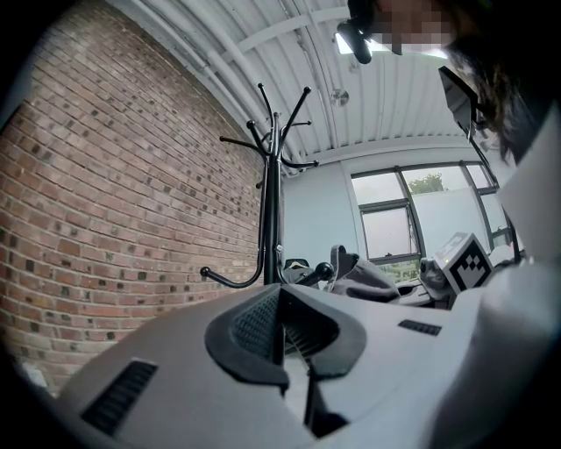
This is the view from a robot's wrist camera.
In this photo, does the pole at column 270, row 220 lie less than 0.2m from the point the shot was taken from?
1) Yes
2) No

2

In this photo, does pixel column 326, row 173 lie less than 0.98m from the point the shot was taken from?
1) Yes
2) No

2

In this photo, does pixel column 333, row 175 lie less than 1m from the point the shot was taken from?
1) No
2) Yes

1

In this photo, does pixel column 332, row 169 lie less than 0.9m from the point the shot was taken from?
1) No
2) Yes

1

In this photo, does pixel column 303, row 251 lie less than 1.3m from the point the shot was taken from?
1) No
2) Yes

1

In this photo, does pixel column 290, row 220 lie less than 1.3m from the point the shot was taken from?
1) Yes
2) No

2

